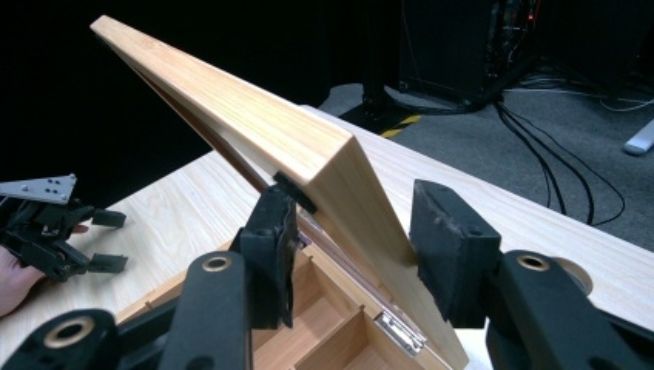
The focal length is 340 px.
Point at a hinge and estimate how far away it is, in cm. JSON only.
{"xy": [404, 336], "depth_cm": 24.2}
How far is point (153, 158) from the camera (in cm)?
105.8
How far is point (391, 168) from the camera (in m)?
0.509
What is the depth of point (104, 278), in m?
0.441
